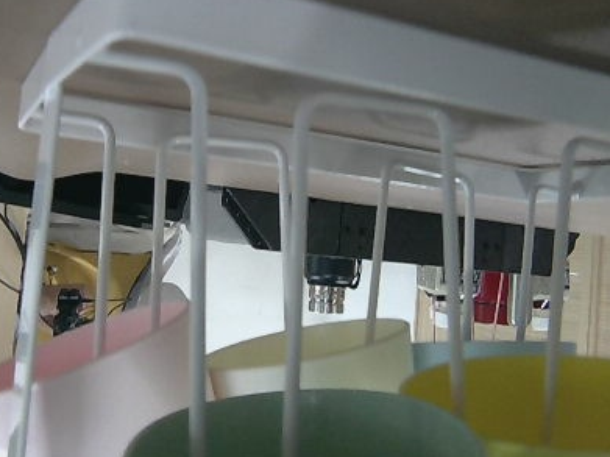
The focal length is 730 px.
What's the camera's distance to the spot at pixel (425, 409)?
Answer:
Approximately 0.163 m.
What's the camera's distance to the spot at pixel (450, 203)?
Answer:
Approximately 0.185 m.
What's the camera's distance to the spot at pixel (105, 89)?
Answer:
Approximately 0.227 m.
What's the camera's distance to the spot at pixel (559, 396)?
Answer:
Approximately 0.202 m.
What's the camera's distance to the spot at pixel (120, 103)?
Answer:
Approximately 0.245 m.
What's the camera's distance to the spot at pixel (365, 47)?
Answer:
Approximately 0.140 m.
